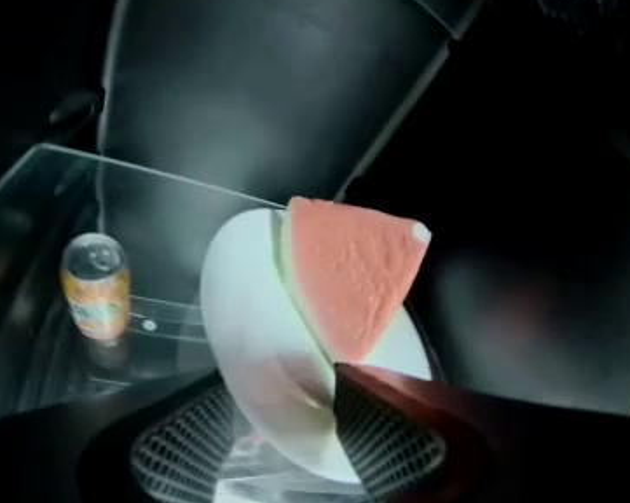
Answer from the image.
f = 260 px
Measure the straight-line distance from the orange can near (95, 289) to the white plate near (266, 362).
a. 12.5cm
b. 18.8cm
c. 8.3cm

b. 18.8cm

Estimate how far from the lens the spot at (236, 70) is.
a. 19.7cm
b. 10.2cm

a. 19.7cm

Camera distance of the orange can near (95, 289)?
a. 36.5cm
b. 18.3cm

b. 18.3cm

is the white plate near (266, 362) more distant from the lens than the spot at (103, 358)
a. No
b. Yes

a. No

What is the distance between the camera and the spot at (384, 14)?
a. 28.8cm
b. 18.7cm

b. 18.7cm

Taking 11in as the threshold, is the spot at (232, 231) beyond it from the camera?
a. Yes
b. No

b. No

